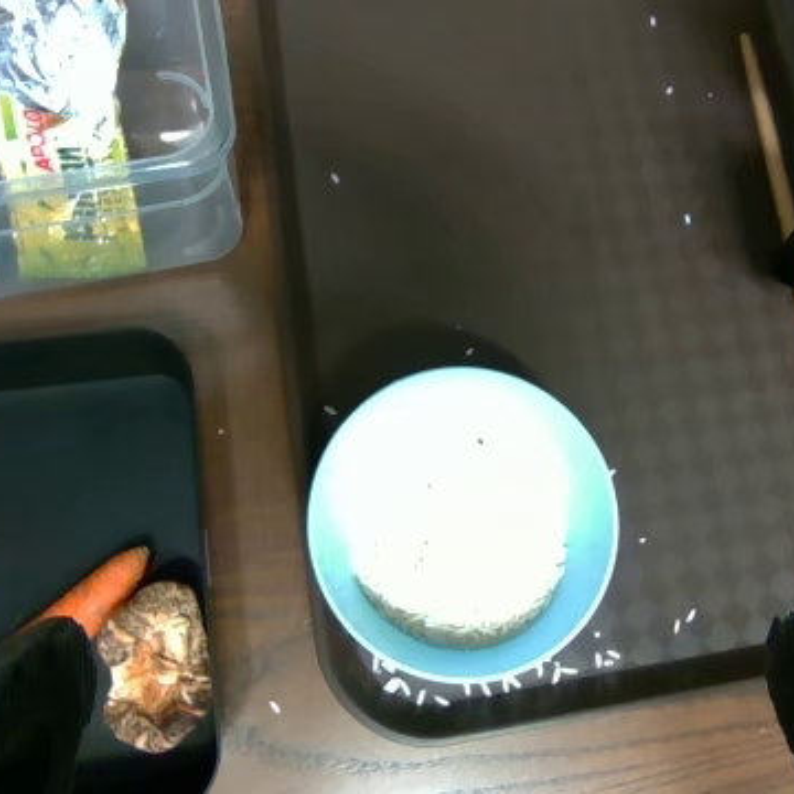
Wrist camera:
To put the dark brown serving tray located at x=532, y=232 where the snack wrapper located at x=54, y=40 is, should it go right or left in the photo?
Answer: left
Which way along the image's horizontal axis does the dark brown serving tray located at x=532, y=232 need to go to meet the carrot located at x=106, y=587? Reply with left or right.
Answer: left
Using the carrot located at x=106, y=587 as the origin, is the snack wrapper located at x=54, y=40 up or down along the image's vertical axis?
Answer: up
